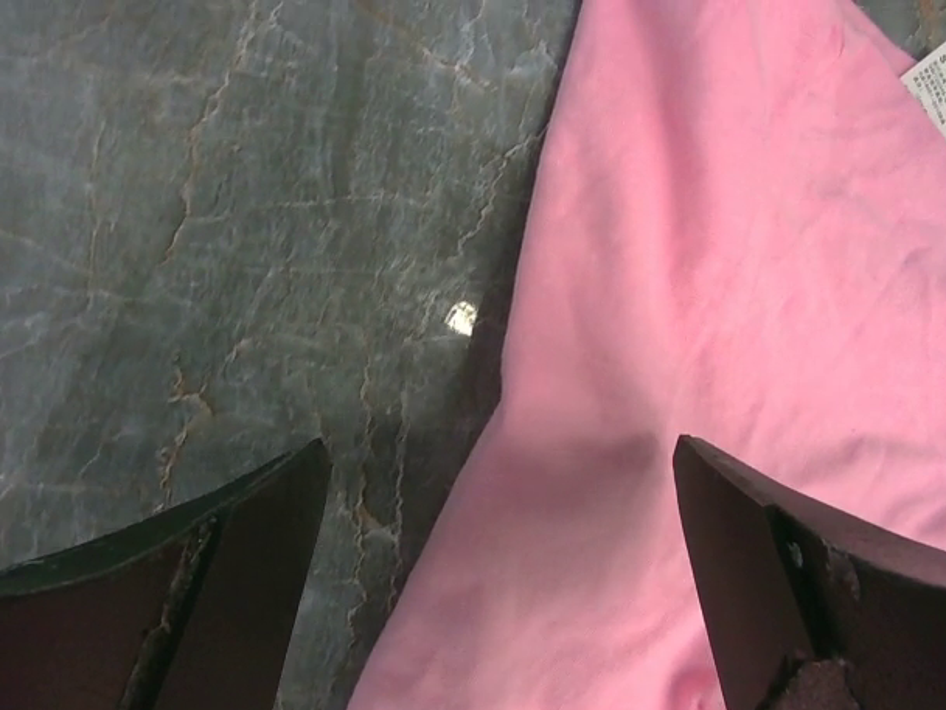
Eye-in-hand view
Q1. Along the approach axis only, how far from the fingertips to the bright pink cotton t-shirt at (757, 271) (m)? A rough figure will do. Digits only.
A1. 0.05

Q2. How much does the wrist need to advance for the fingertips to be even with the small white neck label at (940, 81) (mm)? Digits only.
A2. 125

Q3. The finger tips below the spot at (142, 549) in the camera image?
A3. no

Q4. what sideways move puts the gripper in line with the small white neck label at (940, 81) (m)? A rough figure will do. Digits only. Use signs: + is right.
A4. 0.15

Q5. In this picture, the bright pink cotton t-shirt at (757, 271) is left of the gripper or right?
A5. right

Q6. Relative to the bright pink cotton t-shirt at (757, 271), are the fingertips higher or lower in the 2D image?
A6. lower

